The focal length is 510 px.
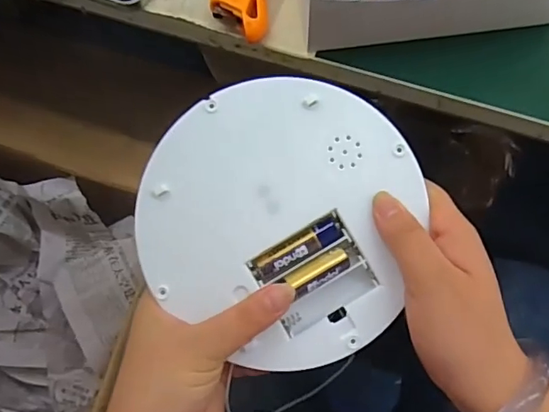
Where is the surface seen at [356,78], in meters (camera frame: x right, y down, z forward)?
(0.058, -0.088, 0.358)

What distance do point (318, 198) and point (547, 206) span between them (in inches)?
32.76

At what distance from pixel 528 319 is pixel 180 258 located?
32.1cm

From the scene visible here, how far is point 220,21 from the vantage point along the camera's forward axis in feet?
1.157

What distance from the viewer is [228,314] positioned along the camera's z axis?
247mm

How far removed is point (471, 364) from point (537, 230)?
822mm

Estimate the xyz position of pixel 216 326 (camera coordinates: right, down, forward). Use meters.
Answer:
(-0.028, 0.059, 0.246)

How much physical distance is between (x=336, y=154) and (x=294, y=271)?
0.066m

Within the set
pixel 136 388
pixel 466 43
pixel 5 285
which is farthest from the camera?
pixel 5 285

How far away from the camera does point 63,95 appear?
56.4 cm

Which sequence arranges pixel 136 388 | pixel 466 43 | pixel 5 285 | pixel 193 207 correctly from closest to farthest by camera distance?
pixel 136 388 < pixel 193 207 < pixel 466 43 < pixel 5 285

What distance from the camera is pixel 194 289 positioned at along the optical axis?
26.7cm

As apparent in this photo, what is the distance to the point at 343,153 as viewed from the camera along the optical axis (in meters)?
0.270

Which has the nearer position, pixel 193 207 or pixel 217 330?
pixel 217 330

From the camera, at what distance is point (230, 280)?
0.267 m

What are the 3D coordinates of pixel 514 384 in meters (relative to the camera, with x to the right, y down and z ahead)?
(0.112, 0.083, 0.229)

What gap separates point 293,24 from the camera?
0.353 meters

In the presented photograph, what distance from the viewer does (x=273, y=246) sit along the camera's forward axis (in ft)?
0.882

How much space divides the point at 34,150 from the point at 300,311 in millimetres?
330

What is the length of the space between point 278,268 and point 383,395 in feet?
0.871

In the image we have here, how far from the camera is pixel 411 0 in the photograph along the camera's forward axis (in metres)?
0.344

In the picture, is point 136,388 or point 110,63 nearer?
point 136,388

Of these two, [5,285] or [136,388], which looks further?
[5,285]
